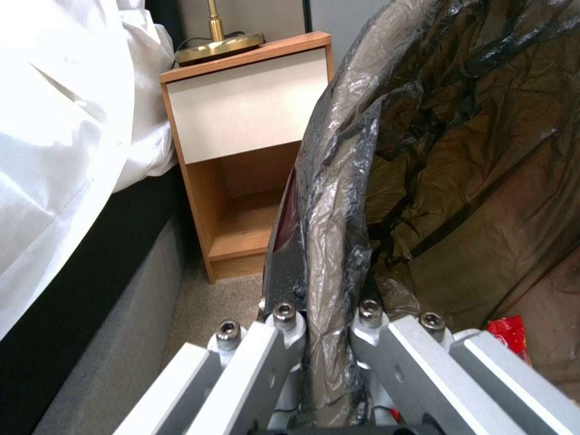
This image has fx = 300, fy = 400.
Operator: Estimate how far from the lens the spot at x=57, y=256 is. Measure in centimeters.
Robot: Roughly 31.9 cm.
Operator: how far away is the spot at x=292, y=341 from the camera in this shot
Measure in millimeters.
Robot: Roughly 97 mm.
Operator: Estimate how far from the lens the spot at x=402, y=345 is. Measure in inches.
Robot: Roughly 3.3 in.
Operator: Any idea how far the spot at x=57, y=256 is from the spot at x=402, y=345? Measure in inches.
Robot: Roughly 14.6 in.
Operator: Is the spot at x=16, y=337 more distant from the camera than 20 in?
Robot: No.
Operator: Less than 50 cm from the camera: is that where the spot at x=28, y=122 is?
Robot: Yes.
